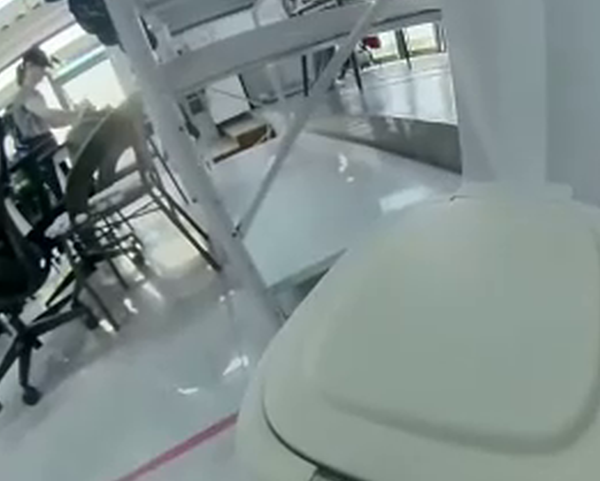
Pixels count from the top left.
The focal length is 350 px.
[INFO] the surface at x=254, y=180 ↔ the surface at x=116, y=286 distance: 89.3 centimeters
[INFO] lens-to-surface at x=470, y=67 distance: 50.1 centimeters
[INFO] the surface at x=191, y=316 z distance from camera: 117.7 centimeters
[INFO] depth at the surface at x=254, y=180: 149.4 centimeters
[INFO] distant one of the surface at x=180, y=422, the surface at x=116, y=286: the surface at x=116, y=286
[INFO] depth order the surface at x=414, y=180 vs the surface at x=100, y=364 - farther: the surface at x=100, y=364
